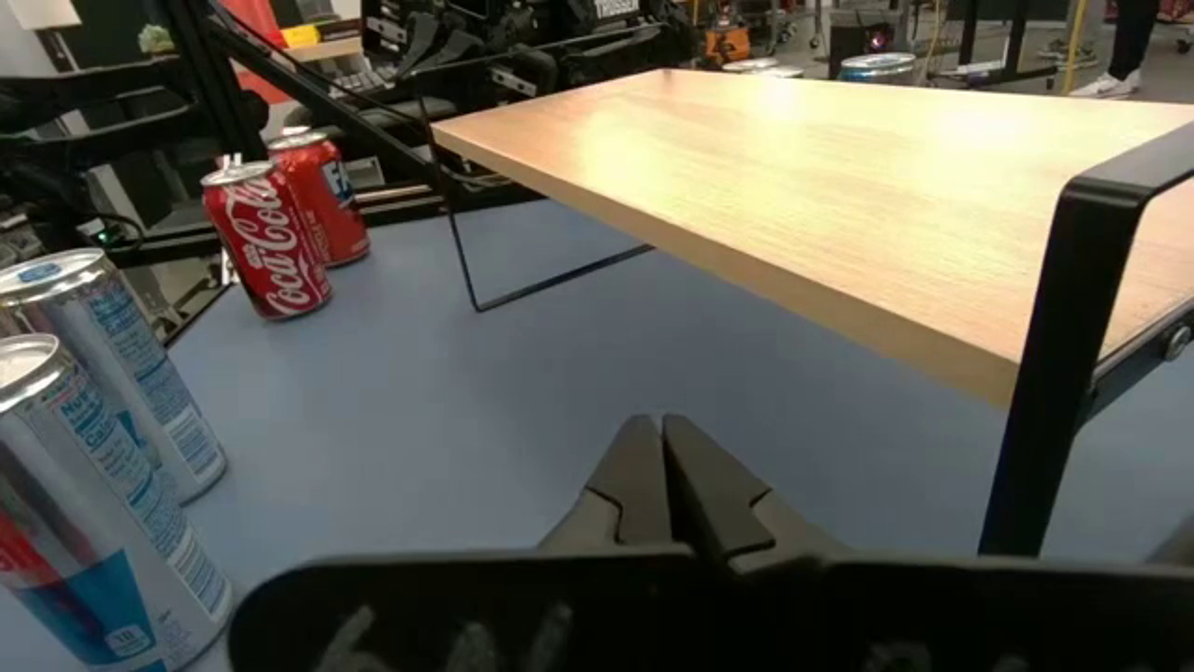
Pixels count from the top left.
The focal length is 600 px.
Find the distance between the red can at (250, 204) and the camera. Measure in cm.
48.9 centimetres

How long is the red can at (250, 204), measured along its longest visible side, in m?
0.131 metres

